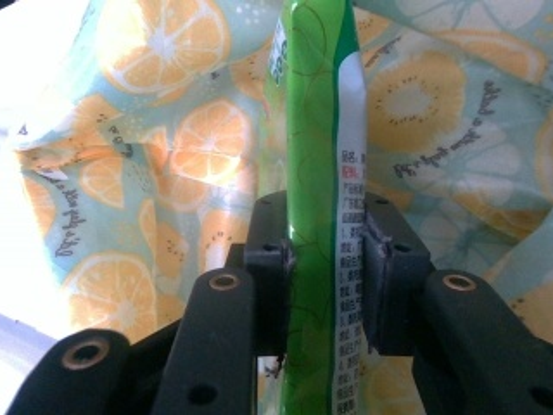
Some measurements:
**Question:** Pixel (339, 166): more than 20 cm from the lens or not? (yes/no)
**Answer:** No.

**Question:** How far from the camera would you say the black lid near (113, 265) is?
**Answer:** Can't see any black lid.

**Question:** Where in the image can you see the green packet?
**Answer:** (320, 172)

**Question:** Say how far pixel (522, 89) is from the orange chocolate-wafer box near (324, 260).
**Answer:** Not in the image.

